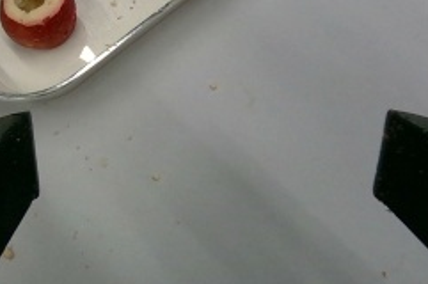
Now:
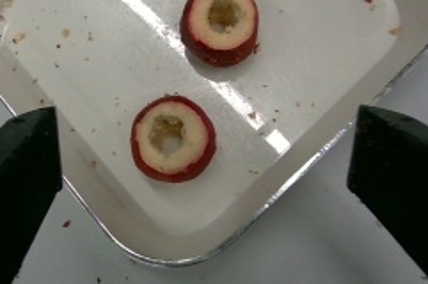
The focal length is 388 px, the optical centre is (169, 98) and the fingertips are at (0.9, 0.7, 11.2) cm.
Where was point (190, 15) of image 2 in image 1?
out of view
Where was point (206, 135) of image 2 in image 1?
out of view
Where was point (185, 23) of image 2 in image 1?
out of view
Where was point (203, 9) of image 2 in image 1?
out of view
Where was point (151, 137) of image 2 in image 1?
[17, 2]
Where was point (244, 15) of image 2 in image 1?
out of view
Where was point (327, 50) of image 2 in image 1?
out of view
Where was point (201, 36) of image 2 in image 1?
out of view
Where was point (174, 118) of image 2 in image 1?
out of view
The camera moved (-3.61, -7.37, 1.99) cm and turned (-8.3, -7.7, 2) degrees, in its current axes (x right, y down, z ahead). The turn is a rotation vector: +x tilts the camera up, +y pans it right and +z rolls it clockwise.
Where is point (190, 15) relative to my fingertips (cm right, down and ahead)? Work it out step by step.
Same point in image 1: out of view, so can't triangulate
Estimated depth ≈ 14.1 cm
Right of the camera = (x − centre x) × depth ÷ focal length = (190 − 169) × 14.1 ÷ 388 = 0.8 cm
Down from the camera = (y − centre y) × depth ÷ focal length = (15 − 98) × 14.1 ÷ 388 = -3.0 cm
Offset = (right, down, depth) − fingertips = (0.8, -3.0, 14.1) − (0.9, 0.7, 11.2) = (-0.1, -3.7, 2.9) cm
Between the fingers? no
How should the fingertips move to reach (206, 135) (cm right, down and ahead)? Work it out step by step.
Same point in image 1: out of view, so can't triangulate
Estimated depth ≈ 13.0 cm
Right of the camera = (x − centre x) × depth ÷ focal length = (206 − 169) × 13.0 ÷ 388 = 1.2 cm
Down from the camera = (y − centre y) × depth ÷ focal length = (135 − 98) × 13.0 ÷ 388 = 1.2 cm
Offset = (right, down, depth) − fingertips = (1.2, 1.2, 13.0) − (0.9, 0.7, 11.2) = (0.3, 0.5, 1.8) cm
Between the fingers? maybe
